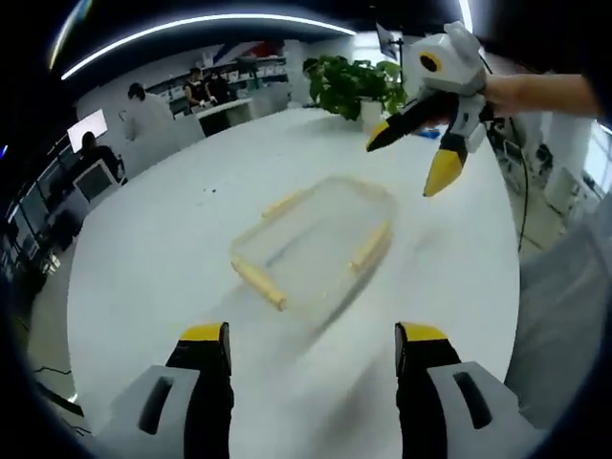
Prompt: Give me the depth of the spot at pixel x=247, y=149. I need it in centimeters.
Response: 59 centimeters

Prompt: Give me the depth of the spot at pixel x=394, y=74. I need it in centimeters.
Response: 55 centimeters

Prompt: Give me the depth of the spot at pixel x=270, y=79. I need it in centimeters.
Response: 414 centimeters

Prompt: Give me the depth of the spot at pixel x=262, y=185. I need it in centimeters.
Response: 40 centimeters

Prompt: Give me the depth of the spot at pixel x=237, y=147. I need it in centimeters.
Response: 62 centimeters

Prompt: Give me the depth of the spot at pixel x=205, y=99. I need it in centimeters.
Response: 290 centimeters

